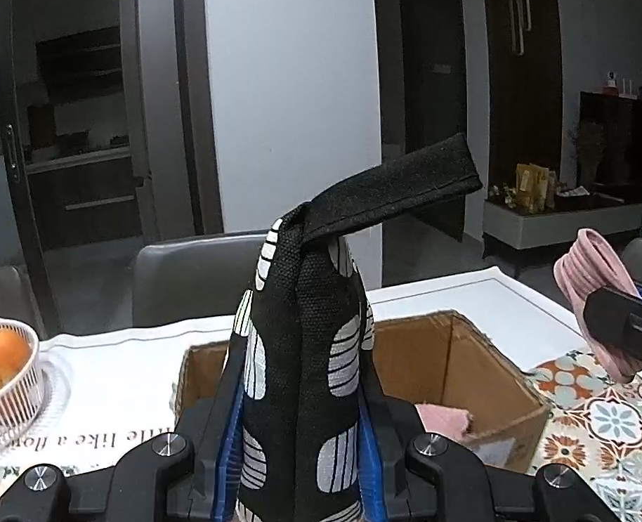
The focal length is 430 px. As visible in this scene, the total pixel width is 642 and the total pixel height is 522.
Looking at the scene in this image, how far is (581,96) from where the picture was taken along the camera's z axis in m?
2.351

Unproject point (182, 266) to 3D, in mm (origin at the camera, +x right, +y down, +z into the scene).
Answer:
(-227, 10, 687)

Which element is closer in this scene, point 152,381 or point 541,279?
point 152,381

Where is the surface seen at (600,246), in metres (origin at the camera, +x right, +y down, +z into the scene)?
(0.105, -0.005, 0.137)

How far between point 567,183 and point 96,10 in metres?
3.690

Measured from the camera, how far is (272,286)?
8.2 centimetres

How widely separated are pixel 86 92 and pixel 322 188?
2539 mm

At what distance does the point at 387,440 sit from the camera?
0.268 ft

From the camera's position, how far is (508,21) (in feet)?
7.155

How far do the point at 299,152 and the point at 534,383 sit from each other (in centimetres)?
112.7

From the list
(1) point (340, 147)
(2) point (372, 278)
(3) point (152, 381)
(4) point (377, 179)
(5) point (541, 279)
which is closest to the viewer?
(4) point (377, 179)

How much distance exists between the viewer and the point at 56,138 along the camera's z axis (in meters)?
2.918

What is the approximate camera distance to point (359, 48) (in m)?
1.345

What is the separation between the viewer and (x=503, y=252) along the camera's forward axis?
2.515 meters

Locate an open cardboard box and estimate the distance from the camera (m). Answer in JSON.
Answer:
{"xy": [487, 367], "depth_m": 0.309}

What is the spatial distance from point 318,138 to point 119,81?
92.91 inches

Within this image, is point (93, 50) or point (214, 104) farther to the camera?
point (93, 50)

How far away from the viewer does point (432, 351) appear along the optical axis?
0.367 m
